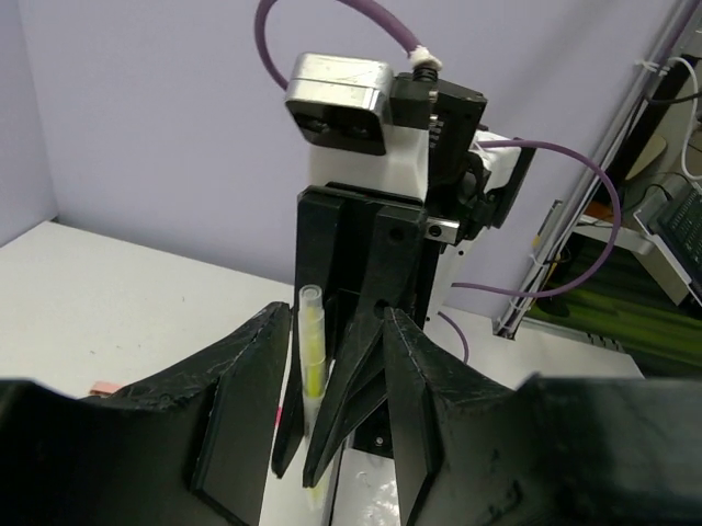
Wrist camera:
Is the stick at [309, 351] farther from the camera than the spot at [530, 481], or is it the other way around?
the stick at [309, 351]
Which of the spot at [35, 122] or the spot at [352, 112] is the shorter distance from the camera?
the spot at [352, 112]
What is the true 3D distance from the spot at [363, 336] to the stick at [309, 351]?
0.036 metres
If I'm looking through this camera, how far away is the spot at [226, 23]?
0.692 metres
If I'm looking through this camera, how far away is the spot at [630, 461]?
0.031 metres
What is the direct line distance between the spot at [630, 461] and the spot at [530, 481]?
0.009 metres
is the spot at [363, 336] behind the spot at [312, 298] depth-wise
yes
